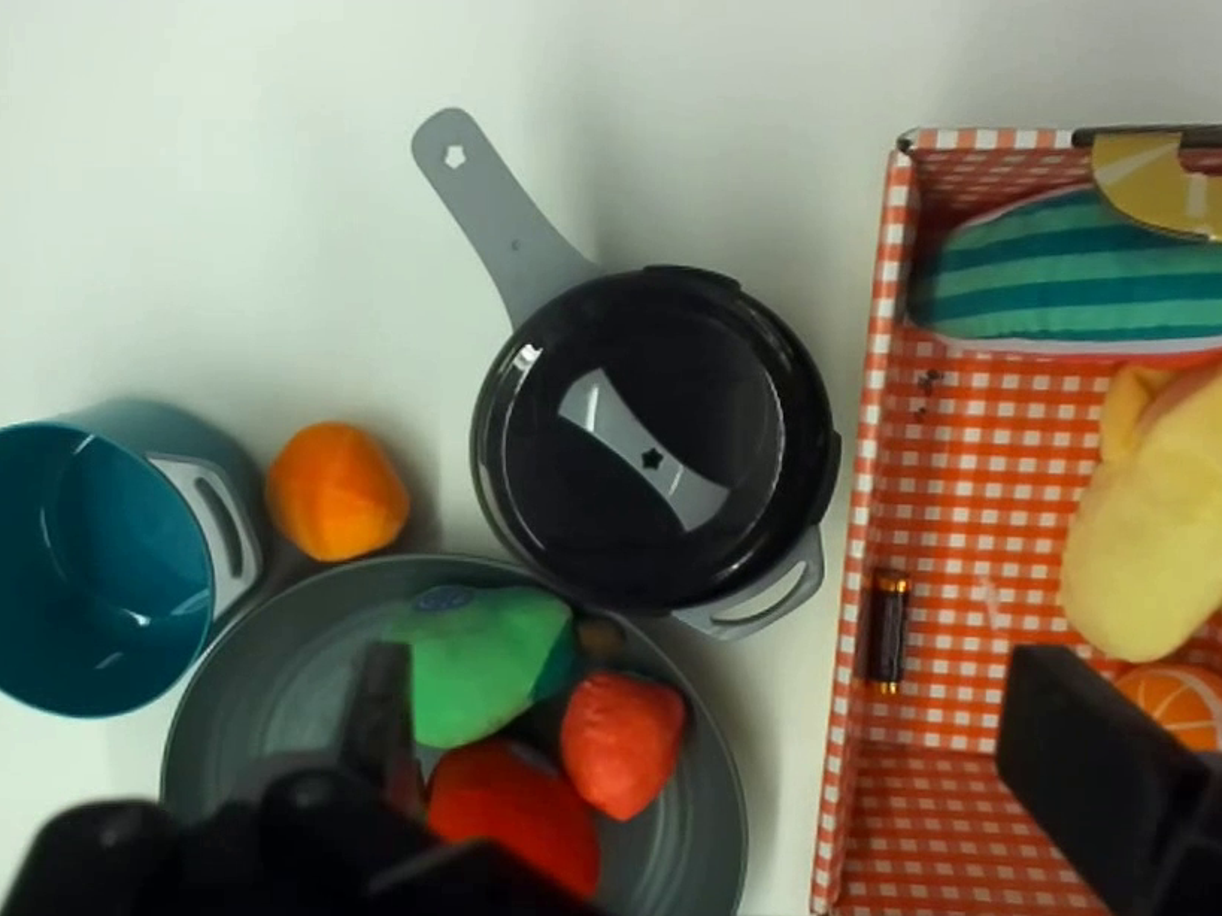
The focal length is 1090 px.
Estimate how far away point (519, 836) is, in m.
0.409
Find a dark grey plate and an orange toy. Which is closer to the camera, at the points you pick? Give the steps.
Dark grey plate: at (266, 695), depth ≈ 48.5 cm
Orange toy: at (339, 497), depth ≈ 42.1 cm
Depths: 42.1 < 48.5
Closer: orange toy
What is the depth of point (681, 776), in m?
0.465
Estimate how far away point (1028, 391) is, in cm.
40.9
